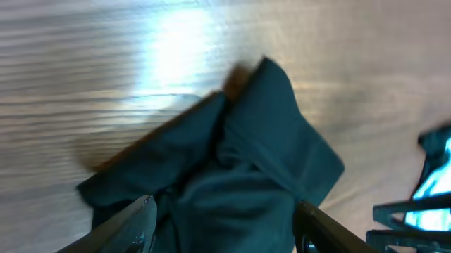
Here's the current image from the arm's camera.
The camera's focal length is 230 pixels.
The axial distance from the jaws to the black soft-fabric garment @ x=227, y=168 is 0.090 meters.
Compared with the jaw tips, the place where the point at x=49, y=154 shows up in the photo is higher.
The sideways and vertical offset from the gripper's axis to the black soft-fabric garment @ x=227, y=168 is 0.002 meters right and 0.046 meters down.
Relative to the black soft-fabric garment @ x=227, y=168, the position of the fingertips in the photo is lower.
